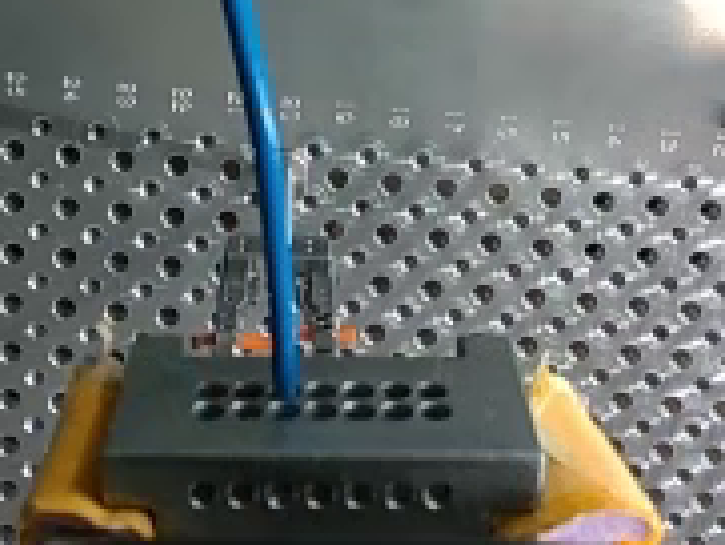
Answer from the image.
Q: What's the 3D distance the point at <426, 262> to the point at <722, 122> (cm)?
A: Roughly 11.9 cm.
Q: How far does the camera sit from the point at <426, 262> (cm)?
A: 45.9 cm.
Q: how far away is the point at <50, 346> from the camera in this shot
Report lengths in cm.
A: Depth: 46.1 cm.
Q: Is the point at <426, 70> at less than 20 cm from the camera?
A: No
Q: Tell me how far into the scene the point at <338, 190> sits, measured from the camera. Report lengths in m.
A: That's 0.448 m.
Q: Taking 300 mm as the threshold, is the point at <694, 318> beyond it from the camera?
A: Yes
